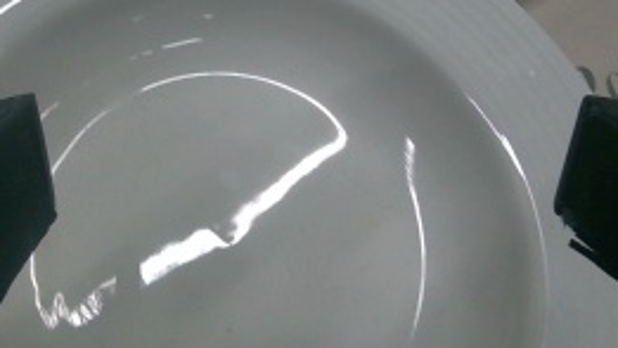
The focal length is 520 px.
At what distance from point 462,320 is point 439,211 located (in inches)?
1.24

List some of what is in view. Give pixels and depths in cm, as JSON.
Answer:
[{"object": "plate", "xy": [245, 171], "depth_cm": 15.3}]

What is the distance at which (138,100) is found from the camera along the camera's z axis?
15.1 cm

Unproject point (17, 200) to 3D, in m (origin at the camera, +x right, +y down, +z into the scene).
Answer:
(-0.044, 0.004, 0.074)

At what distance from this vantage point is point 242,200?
0.150 m

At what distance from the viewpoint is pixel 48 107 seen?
140 mm

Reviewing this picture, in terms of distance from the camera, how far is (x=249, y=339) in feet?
0.451

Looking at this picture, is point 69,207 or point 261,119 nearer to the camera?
point 69,207

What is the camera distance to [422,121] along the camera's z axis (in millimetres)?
161

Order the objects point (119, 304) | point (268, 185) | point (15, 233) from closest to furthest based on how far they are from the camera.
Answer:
point (15, 233) → point (119, 304) → point (268, 185)

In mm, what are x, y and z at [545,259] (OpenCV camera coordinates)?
(62, 22, 139)

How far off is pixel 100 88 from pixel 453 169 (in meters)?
0.107

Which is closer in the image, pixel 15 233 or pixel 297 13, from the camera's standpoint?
pixel 15 233

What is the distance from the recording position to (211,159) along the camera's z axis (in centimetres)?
15.2

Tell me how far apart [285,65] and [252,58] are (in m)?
0.011

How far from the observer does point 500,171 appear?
14.9cm

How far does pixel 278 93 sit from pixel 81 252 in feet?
0.246

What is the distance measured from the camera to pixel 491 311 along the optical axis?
141 mm
